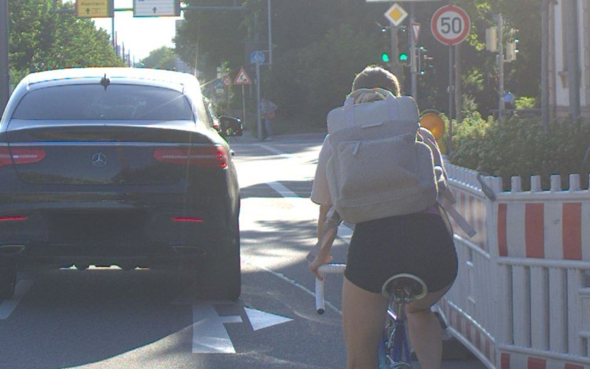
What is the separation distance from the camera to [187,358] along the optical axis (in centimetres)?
1221

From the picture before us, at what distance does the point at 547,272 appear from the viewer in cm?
958

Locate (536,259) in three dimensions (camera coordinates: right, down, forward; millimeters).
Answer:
(1112, 343, 9702)

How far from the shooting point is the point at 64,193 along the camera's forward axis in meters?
14.2

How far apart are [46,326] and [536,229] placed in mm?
5067

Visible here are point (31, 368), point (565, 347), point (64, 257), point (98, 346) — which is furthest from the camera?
point (64, 257)

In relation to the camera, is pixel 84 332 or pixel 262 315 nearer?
pixel 84 332

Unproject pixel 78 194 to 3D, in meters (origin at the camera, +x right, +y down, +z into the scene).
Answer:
(-1.49, 0.07, 14.34)

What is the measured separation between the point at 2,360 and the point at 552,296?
12.4 ft

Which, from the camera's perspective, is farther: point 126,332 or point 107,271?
point 107,271

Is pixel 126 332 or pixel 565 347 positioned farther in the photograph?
pixel 126 332

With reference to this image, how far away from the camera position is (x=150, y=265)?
14543mm

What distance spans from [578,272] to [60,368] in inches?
141

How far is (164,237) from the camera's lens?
14.3 meters

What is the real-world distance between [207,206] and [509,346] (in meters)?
4.52

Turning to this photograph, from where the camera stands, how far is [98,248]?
14255 millimetres

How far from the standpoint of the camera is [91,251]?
1422cm

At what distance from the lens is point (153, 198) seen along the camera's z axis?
46.8ft

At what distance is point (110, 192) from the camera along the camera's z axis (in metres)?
14.2

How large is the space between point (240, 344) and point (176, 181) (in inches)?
66.0

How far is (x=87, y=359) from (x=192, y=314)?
2787 millimetres

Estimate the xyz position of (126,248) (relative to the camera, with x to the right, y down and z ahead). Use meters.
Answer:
(-1.15, 0.44, 14.24)

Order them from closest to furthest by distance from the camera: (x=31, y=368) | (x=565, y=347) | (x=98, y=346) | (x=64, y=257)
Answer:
(x=565, y=347), (x=31, y=368), (x=98, y=346), (x=64, y=257)
